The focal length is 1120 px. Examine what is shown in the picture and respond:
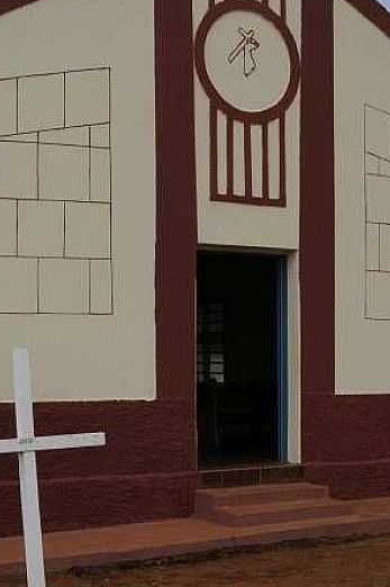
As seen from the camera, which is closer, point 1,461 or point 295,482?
point 1,461

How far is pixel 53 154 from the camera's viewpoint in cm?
910

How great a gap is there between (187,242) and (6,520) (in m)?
2.89

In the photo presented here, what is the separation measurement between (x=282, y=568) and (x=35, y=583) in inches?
101

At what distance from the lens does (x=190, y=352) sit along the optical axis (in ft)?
31.8

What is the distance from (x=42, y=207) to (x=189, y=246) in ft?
4.73

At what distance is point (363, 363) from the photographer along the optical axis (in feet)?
35.6

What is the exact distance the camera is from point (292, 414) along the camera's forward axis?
411 inches

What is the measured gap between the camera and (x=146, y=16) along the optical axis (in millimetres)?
9748

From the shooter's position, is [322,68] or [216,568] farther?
[322,68]

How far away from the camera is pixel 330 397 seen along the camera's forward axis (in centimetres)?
1056

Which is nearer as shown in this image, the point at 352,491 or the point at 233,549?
the point at 233,549

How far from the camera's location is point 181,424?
953 cm

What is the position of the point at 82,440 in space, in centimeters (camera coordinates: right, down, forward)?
(-66, 86, 655)

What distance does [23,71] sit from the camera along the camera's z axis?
902cm

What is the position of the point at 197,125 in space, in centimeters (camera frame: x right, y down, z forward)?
(1, -147, 996)

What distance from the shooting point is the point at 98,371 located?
918 cm

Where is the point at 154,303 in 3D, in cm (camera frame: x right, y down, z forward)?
(-35, 8, 952)

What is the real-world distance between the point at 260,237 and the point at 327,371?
1.43m

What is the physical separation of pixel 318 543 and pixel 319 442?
1.57 metres

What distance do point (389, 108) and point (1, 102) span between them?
418 centimetres
